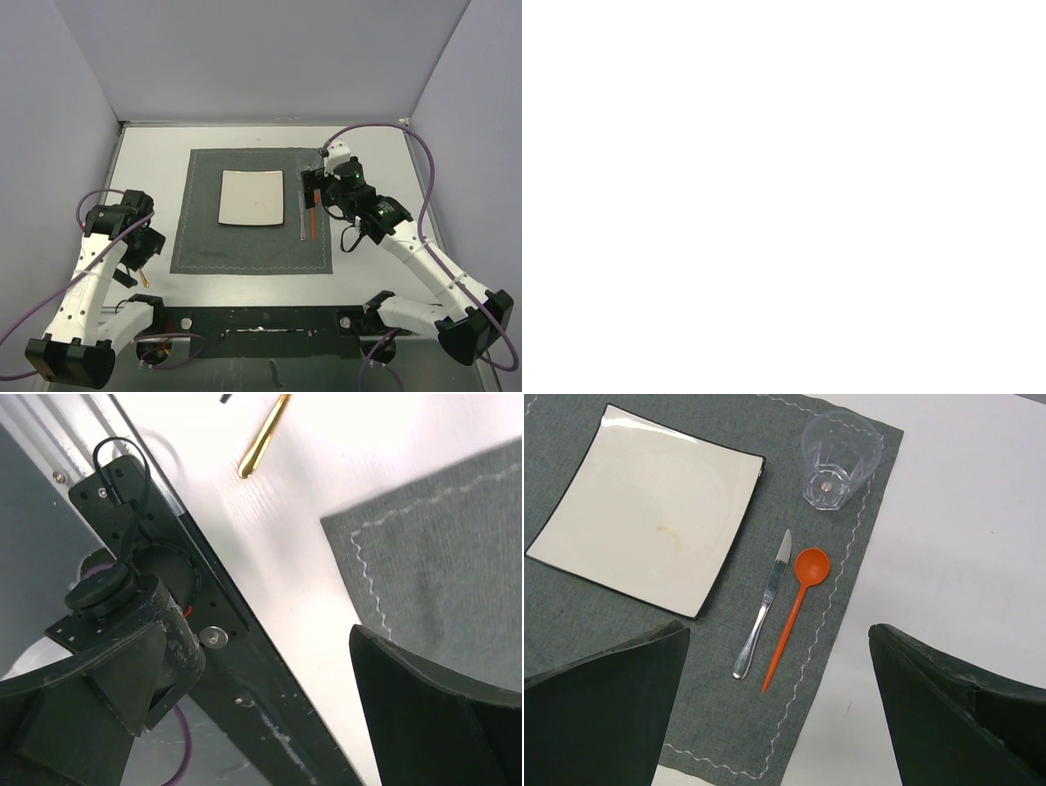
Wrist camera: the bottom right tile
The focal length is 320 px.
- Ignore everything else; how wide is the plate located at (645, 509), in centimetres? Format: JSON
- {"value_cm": 21.0}
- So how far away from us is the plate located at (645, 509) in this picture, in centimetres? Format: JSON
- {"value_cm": 38.5}
